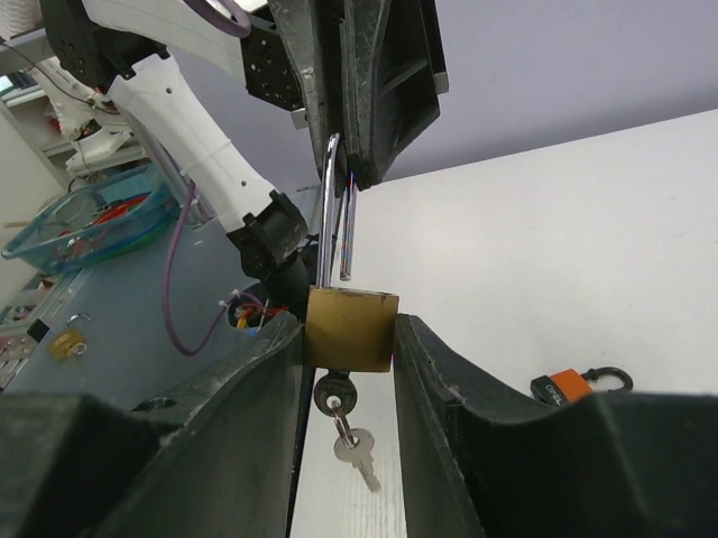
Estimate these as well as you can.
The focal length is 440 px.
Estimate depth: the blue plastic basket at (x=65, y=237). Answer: 85.1cm
